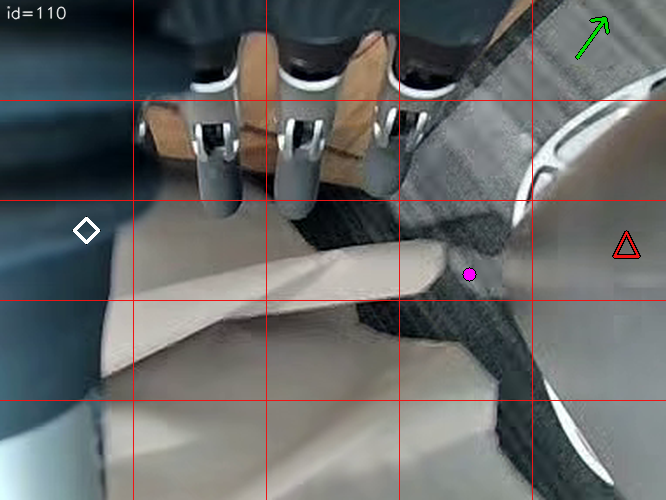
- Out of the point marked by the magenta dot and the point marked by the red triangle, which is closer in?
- The point marked by the red triangle.
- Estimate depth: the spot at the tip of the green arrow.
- 66.9 cm.
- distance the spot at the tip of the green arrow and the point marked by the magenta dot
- 31.2 cm.
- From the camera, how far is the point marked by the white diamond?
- 5.7 cm.
